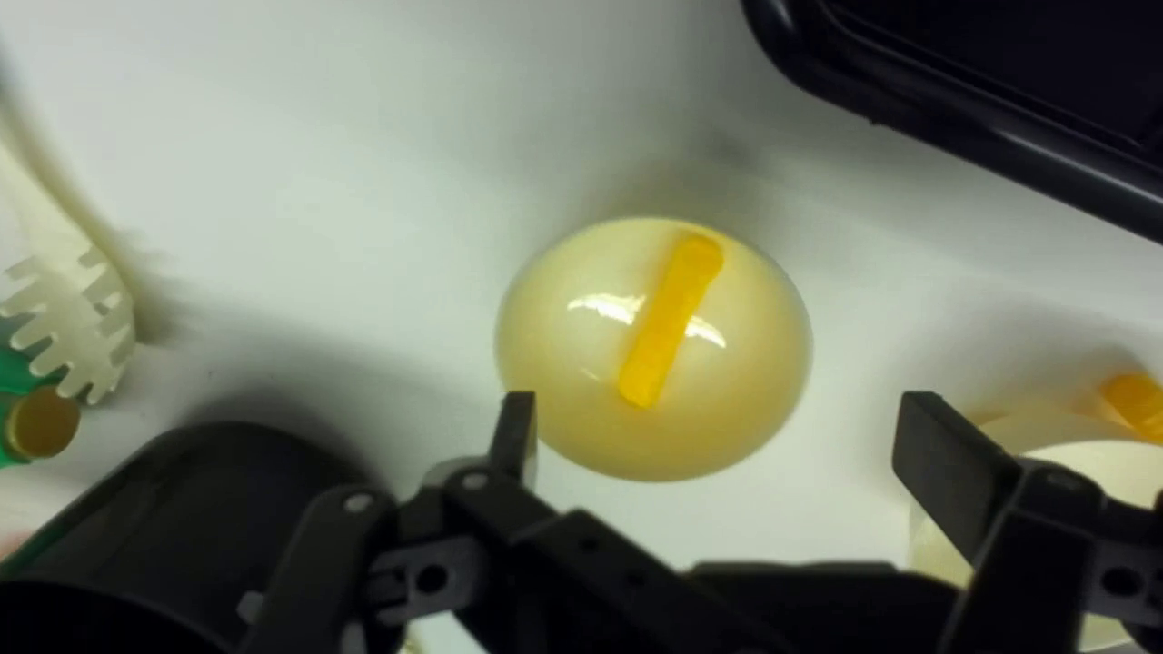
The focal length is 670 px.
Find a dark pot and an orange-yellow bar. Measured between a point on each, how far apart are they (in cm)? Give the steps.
Dark pot: pixel (245, 490), depth ~ 21.6 cm
Orange-yellow bar: pixel (671, 322), depth ~ 19.1 cm
Difference across the image ~ 14.5 cm
Depth difference = 21.6 - 19.1 = 2.5 cm
Straight-line distance = sqrt(difference across the image**2 + depth difference**2) = sqrt(14.5**2 + 2.5**2) = 14.7 cm
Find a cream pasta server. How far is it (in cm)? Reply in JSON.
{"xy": [81, 309], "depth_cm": 21.9}
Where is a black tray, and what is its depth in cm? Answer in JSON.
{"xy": [954, 118], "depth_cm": 14.1}
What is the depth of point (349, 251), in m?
0.209
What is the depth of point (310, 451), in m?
0.242
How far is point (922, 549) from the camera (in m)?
0.210
